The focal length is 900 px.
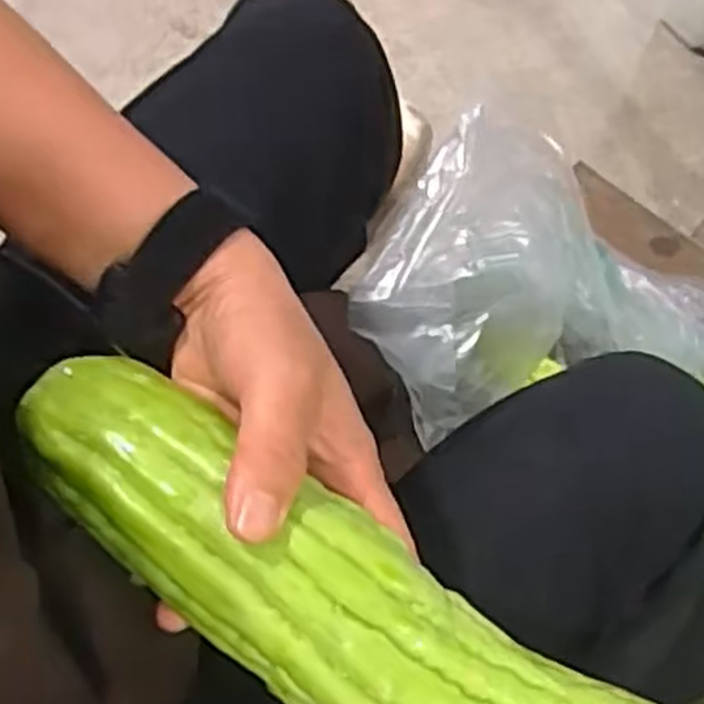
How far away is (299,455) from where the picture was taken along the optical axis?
0.30 meters

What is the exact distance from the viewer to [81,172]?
34.3cm

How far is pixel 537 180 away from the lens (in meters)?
0.59

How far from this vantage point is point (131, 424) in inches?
12.48

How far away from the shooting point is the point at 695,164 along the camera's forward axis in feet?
3.24

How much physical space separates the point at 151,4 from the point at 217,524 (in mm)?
1138

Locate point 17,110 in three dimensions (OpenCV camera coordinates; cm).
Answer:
(-10.9, -7.8, 33.9)

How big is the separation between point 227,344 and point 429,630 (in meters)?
0.12

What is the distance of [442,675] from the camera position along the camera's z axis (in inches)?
10.89

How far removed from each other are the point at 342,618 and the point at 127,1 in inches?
46.72

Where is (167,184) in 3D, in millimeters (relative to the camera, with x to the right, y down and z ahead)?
(-64, -58, 353)

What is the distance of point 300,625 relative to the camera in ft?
0.93

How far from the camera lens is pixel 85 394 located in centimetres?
32.8

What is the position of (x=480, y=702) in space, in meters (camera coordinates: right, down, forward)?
(0.041, 0.113, 0.275)

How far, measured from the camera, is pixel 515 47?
109.9cm

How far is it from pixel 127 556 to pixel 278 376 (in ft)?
0.26
